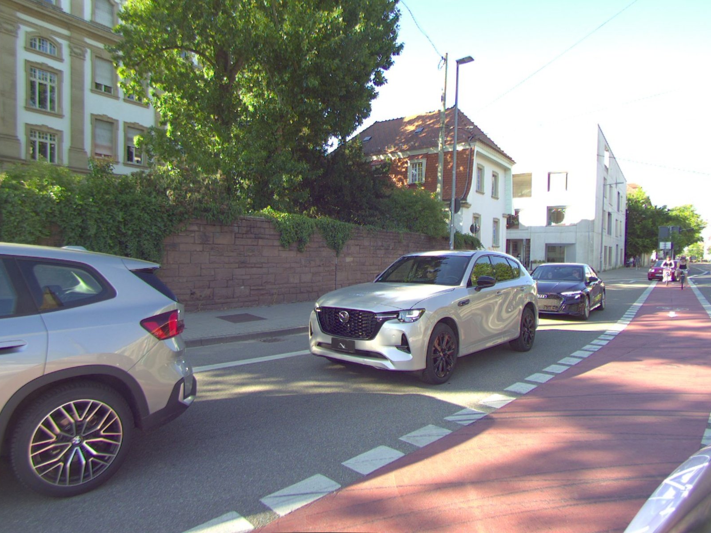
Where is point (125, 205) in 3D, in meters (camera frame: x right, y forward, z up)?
(-5.01, 9.23, 1.27)

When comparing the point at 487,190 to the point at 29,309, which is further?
the point at 487,190

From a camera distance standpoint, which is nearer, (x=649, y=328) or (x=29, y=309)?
(x=29, y=309)

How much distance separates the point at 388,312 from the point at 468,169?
22743mm

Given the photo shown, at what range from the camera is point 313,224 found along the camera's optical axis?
44.3ft

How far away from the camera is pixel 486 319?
644cm

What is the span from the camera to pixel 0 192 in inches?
308

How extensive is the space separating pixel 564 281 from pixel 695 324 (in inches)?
108

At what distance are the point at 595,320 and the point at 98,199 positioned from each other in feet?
37.9

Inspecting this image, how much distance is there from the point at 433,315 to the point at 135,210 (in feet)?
23.2

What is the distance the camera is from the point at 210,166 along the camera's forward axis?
1567 centimetres

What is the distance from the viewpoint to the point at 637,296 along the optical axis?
17.6m

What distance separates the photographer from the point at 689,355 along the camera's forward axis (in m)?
7.37

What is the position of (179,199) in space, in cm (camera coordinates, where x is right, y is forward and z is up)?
(-418, 1017, 153)

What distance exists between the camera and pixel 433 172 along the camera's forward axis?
27.6 m

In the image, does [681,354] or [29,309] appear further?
[681,354]

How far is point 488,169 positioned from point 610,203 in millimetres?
27868

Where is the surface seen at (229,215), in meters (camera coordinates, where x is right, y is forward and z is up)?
(-3.18, 10.92, 1.25)

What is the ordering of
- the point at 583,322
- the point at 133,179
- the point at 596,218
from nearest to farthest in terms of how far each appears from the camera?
1. the point at 133,179
2. the point at 583,322
3. the point at 596,218

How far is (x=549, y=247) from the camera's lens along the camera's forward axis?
4568 cm

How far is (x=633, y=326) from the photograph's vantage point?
10.3m

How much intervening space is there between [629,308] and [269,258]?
34.4ft

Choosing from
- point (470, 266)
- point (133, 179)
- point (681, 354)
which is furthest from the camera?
point (133, 179)
